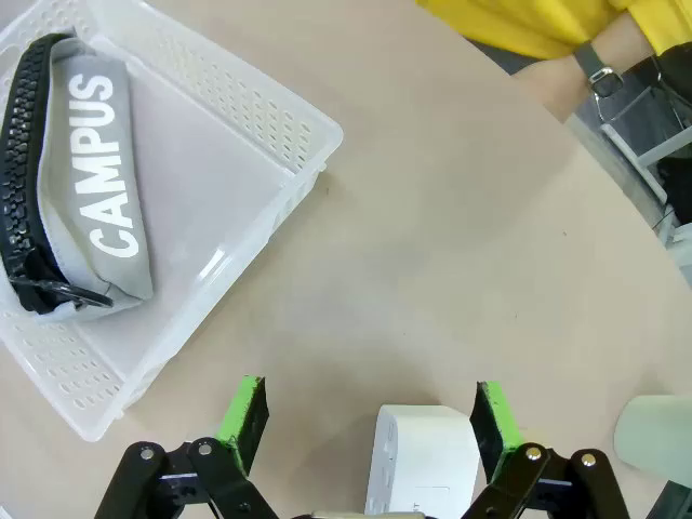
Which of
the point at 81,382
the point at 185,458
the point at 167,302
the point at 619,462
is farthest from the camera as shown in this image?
the point at 619,462

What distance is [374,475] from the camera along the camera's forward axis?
0.743 ft

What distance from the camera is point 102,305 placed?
0.659 ft

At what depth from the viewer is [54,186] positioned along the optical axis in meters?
0.218

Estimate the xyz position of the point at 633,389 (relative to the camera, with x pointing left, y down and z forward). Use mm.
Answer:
(-263, 112, 280)

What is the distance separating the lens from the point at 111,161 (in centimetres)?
24.0

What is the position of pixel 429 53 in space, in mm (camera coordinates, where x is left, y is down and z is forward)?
(-73, -190, 305)

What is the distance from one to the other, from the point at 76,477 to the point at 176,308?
16.2 cm

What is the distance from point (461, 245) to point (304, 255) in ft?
0.372

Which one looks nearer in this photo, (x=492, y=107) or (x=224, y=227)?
(x=224, y=227)

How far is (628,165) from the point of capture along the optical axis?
4.110ft

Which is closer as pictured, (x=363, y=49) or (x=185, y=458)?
(x=185, y=458)

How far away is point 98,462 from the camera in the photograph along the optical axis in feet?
0.722

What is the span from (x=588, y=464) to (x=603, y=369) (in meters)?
0.255

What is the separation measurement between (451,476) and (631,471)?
0.820 feet

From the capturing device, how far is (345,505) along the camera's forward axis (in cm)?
23.9

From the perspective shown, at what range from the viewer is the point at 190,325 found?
0.221 metres

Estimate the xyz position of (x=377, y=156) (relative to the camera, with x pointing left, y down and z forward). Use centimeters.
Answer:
(-2.3, -8.3, 28.1)

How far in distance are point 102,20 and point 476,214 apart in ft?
1.139

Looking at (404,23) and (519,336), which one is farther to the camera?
(404,23)

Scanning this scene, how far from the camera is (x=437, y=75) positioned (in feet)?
0.988

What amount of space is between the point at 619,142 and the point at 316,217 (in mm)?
1506

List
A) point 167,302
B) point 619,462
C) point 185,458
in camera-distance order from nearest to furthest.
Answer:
point 185,458 < point 167,302 < point 619,462
